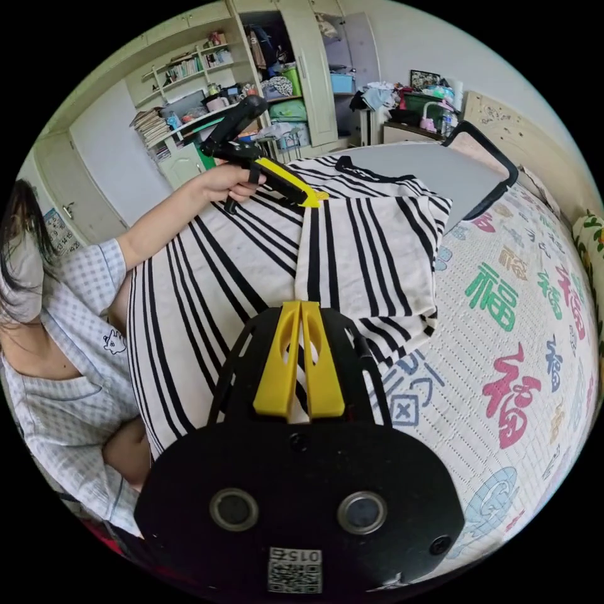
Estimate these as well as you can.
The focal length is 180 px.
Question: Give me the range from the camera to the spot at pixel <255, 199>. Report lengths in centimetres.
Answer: Estimated at 32.7 cm.

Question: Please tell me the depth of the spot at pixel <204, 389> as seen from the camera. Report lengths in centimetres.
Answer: The depth is 15.7 cm.

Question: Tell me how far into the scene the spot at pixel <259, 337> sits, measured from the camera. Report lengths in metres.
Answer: 0.088 m from the camera.

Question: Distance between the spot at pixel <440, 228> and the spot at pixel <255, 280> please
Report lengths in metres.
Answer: Roughly 0.273 m.

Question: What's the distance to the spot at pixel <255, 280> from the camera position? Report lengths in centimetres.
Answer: That's 21.3 cm.

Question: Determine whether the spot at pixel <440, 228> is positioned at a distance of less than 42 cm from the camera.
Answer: Yes.

